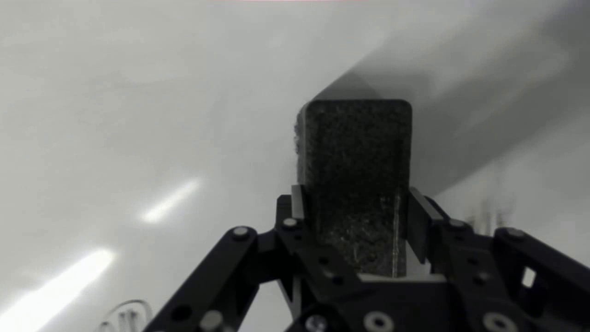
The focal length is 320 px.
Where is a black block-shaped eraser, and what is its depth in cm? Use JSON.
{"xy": [356, 152], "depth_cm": 14.6}
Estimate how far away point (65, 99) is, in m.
0.171
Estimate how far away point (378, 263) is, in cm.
15.1
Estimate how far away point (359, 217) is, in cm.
14.9
